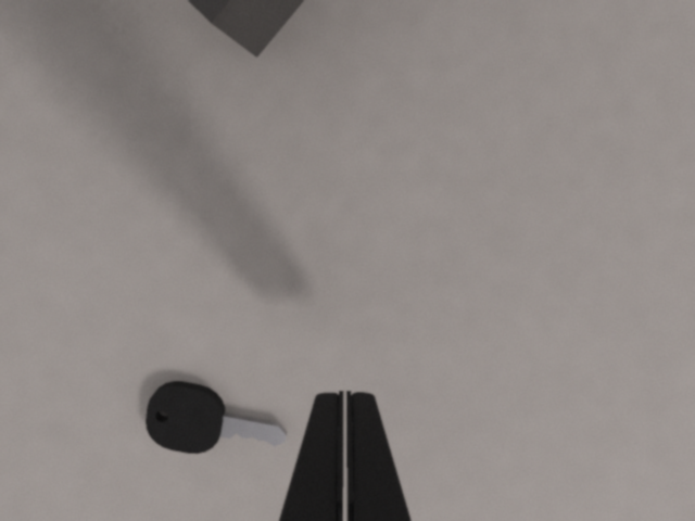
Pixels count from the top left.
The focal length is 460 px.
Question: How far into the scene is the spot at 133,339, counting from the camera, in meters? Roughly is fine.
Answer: 0.14 m.

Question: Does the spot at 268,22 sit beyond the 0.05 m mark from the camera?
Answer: Yep.

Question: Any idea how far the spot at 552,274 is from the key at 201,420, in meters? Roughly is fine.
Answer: 0.11 m.

